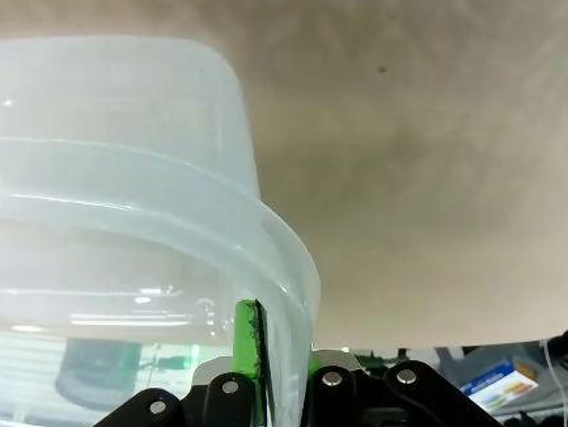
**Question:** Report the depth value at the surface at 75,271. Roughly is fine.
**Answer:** approx. 0.22 m

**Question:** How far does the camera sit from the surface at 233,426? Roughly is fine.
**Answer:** approx. 0.10 m

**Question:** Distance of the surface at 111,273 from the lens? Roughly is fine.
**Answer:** approx. 0.22 m

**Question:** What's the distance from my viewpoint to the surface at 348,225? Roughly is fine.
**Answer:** approx. 0.21 m

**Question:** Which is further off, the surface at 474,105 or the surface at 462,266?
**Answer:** the surface at 462,266

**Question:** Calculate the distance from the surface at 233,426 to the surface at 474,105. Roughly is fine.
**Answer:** approx. 0.14 m

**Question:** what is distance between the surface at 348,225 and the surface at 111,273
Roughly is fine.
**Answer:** approx. 0.11 m

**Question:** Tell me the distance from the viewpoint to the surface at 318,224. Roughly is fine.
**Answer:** approx. 0.21 m

